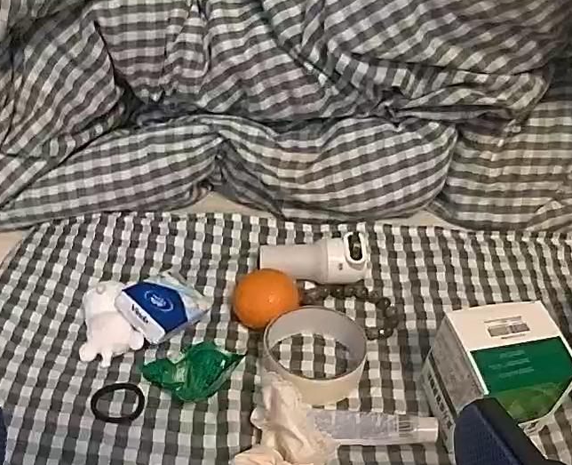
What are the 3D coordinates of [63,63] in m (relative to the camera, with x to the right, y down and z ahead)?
(-0.219, -0.170, 0.497)

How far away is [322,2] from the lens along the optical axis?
48.8cm

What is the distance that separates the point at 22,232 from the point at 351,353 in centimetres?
37.1

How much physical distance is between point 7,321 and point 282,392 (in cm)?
26.1

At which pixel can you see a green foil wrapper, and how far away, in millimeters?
(192, 370), 400 millimeters

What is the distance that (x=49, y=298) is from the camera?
0.473m

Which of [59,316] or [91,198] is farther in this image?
[91,198]

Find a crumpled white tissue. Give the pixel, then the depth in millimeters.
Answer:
(281, 450), 336 millimeters

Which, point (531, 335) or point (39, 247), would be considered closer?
point (531, 335)

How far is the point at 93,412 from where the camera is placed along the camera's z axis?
38.1 cm

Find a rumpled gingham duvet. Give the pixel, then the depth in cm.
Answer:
(294, 45), 51.9 cm

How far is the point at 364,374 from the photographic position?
1.443 feet

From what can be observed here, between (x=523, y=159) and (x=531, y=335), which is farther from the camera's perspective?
(x=523, y=159)

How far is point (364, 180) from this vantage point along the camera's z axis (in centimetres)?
56.8

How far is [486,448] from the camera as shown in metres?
0.100

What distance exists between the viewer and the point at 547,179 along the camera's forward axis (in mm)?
559

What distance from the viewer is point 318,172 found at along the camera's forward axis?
22.52 inches

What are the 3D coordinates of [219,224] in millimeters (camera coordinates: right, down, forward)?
(-68, -8, 563)

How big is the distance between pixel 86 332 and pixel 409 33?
40.0cm

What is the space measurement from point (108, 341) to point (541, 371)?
0.333 meters

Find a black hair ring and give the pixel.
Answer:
(118, 403)
